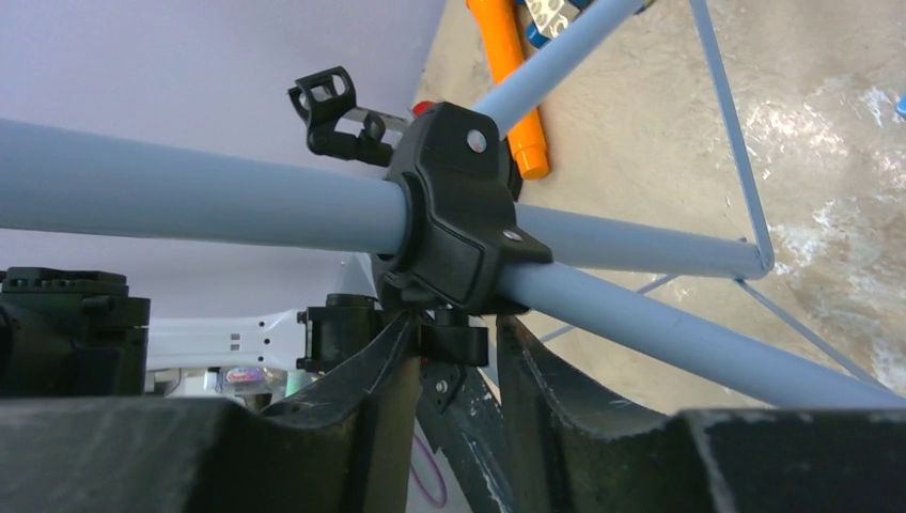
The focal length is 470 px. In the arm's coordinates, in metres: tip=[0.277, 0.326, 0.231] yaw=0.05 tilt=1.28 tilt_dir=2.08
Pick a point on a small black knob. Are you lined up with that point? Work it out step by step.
Small black knob: at (454, 340)
Spot straight below the gripper: (763, 353)
Offset right in the image ~ 0.024 m, ignoring height (the point only appears left of the landing spot because of the viewpoint)
Offset up in the image ~ 0.000 m
Image right, in the arm's axes = (cos(yaw), sin(yaw)) = (cos(0.05), sin(0.05)) = (0.999, 0.050)
Image up, in the arm's axes = (-sin(yaw), cos(yaw)) = (-0.050, 0.999)
Move = offset right * image right + offset up * image up = 0.024 * (0.999, 0.050) + 0.000 * (-0.050, 0.999) = (0.024, 0.001) m
Goal = tip + move = (0.277, 0.326) + (0.024, 0.001) = (0.301, 0.327) m
Length of the move = sqrt(0.024**2 + 0.001**2) = 0.024 m
Lined up (within 0.02 m)? 0.024 >= 0.02, so no
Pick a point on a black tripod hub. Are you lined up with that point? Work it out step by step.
Black tripod hub: at (454, 203)
Spot straight below the gripper: (763, 353)
Offset right in the image ~ 0.039 m, ignoring height (the point only appears left of the landing spot because of the viewpoint)
Offset up in the image ~ 0.030 m
Image right, in the arm's axes = (cos(yaw), sin(yaw)) = (cos(0.05), sin(0.05)) = (0.999, 0.050)
Image up, in the arm's axes = (-sin(yaw), cos(yaw)) = (-0.050, 0.999)
Move = offset right * image right + offset up * image up = 0.039 * (0.999, 0.050) + 0.030 * (-0.050, 0.999) = (0.037, 0.032) m
Goal = tip + move = (0.277, 0.326) + (0.037, 0.032) = (0.314, 0.358) m
Length of the move = sqrt(0.037**2 + 0.032**2) = 0.049 m
Lined up (within 0.02 m)? 0.049 >= 0.02, so no
